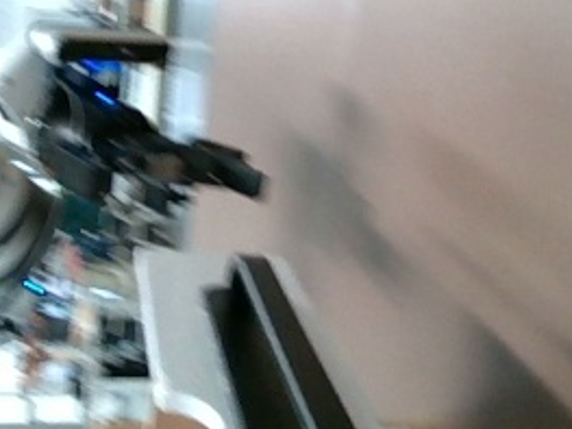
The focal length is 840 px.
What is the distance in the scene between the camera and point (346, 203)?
712 millimetres

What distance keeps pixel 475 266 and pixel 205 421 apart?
0.732 ft

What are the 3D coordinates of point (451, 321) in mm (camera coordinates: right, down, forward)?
(100, 64, 518)

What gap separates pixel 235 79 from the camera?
1.201m

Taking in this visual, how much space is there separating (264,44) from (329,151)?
1.073ft

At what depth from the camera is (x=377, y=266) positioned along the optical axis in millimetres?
640

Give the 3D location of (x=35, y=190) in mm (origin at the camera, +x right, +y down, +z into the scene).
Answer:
(-216, -21, 726)

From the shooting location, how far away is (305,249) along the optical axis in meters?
0.822

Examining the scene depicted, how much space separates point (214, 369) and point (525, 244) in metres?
0.185

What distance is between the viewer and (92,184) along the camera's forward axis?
630 millimetres

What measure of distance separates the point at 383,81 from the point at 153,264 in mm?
285

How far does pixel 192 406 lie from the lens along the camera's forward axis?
32.7cm

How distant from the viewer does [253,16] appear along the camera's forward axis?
3.640 ft

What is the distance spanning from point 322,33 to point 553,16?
1.331 feet

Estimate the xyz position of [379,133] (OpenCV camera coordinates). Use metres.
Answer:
(0.072, -0.062, 0.645)

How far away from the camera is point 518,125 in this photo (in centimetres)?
44.7

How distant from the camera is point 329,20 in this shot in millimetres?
780
